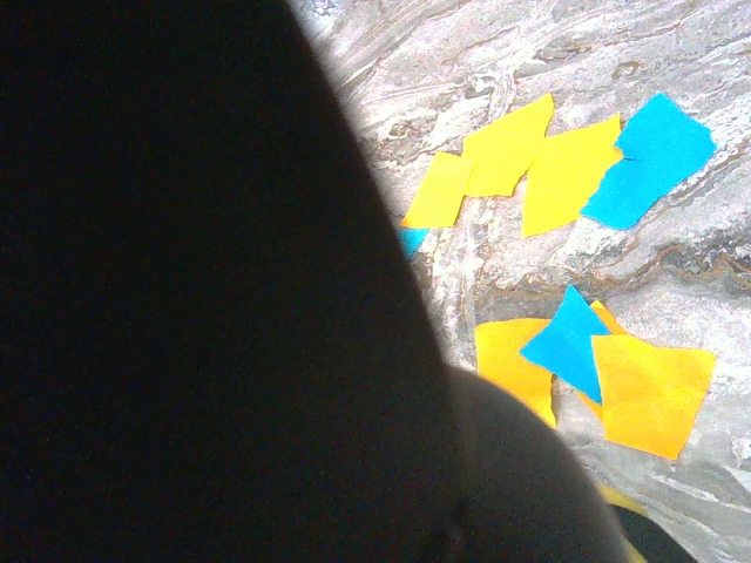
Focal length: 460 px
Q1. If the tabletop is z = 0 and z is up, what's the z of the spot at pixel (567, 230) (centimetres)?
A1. Its height is 0.0 cm.

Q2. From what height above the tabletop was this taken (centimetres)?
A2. The camera is at 25.5 cm.

